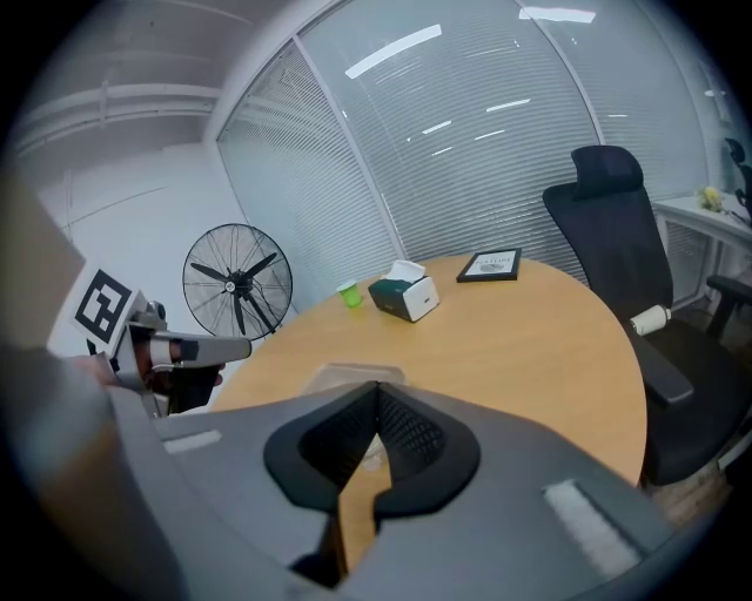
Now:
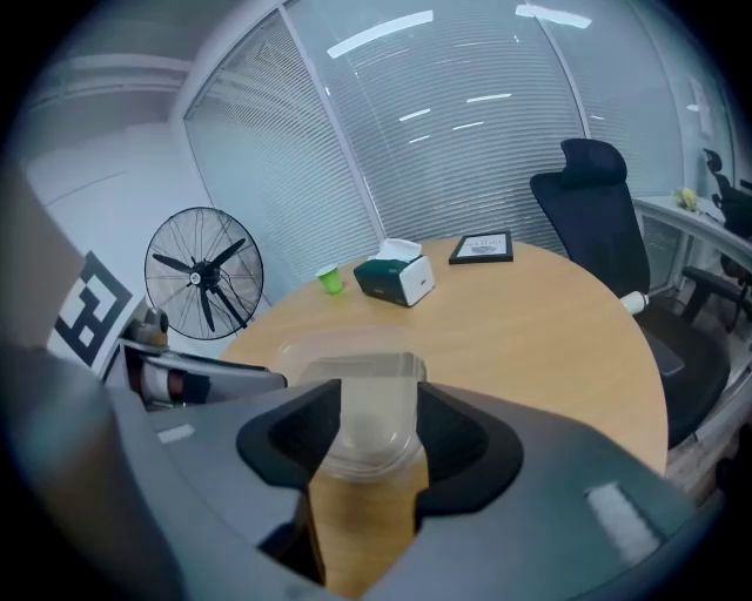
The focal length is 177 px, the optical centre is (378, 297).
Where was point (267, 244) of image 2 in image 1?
[296, 258]
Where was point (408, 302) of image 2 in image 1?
[412, 318]
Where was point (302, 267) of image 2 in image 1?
[327, 278]
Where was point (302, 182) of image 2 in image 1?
[326, 201]
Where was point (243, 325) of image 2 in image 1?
[272, 330]
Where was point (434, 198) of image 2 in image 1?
[450, 213]
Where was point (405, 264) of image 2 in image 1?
[410, 284]
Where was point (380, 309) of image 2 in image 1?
[389, 323]
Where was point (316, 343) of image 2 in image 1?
[332, 351]
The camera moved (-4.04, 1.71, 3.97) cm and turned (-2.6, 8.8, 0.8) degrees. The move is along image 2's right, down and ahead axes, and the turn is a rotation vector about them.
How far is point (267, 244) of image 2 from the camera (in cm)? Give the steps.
Match in image 1: (296, 258)
Lens distortion: too large to triangulate
Depth ≈ 100.0 cm
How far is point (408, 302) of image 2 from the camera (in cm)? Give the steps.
Match in image 1: (412, 318)
Lens distortion: small
Without the rotation = (412, 318) rotated by (2.6, -8.8, -0.8) degrees = (385, 309)
Parallax in x = 385 - 408 = -23 px
Pixels from centre = 385 - 378 = 7 px
Depth = (focal length × move right - pixels from centre × move ahead) / parallax = (177 × (-4.04) - 7 × 3.97) / (-23) = (-715.08 - 27.79) / (-23) = -742.87 / (-23) = 32.3 cm
